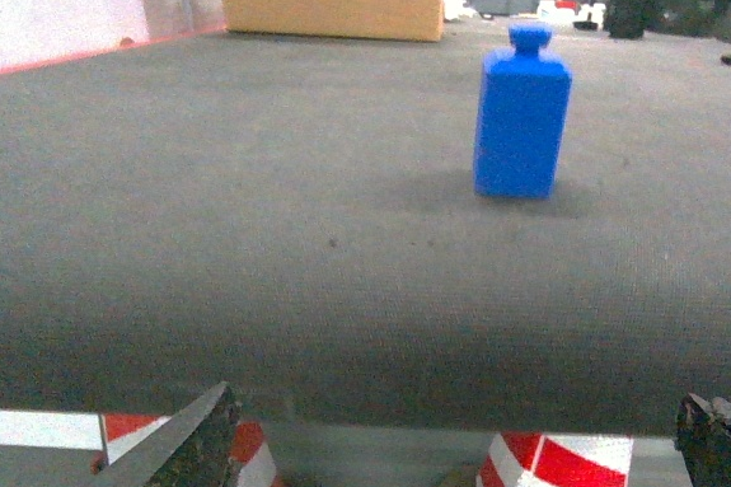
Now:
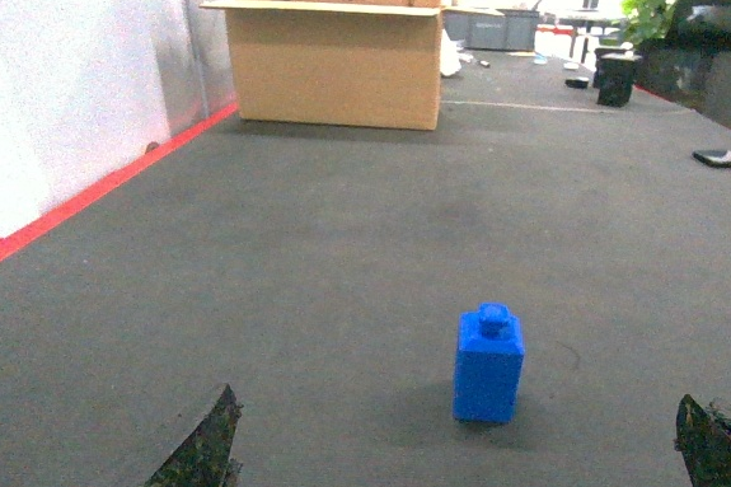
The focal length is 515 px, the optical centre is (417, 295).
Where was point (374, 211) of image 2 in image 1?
[372, 76]
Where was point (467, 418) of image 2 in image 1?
[493, 194]
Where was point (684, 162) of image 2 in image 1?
[714, 65]
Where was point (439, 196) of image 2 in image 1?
[445, 71]
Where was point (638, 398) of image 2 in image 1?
[710, 186]
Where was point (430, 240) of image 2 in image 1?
[437, 92]
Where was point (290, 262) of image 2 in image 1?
[272, 99]
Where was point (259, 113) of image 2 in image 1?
[248, 22]
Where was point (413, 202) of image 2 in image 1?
[417, 73]
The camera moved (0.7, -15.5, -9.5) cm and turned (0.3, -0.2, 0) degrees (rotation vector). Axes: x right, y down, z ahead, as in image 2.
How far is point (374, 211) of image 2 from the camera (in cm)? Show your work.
In image 1: (372, 76)
Lens distortion: small
Corrected for the turn = (372, 76) rotated by (-0.3, 0.2, 0) degrees = (374, 79)
Disparity in y = 79 - 211 = -132 px
Pixels from centre = 79 - 295 = -216 px
Depth = (focal length * move down - pixels from centre * move ahead) / disparity = (515 * (-15.5) - (-216) * (-9.5)) / (-132) = (-7982.5 - 2052) / (-132) = -10034.5 / (-132) = 76.0 cm
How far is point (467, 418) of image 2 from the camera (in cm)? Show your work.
In image 1: (493, 194)
Lens distortion: small
Corrected for the turn = (493, 194) rotated by (-0.3, 0.2, 0) degrees = (495, 197)
Disparity in y = 197 - 418 = -221 px
Pixels from centre = 197 - 295 = -98 px
Depth = (focal length * move down - pixels from centre * move ahead) / disparity = (515 * (-15.5) - (-98) * (-9.5)) / (-221) = (-7982.5 - 931) / (-221) = -8913.5 / (-221) = 40.3 cm
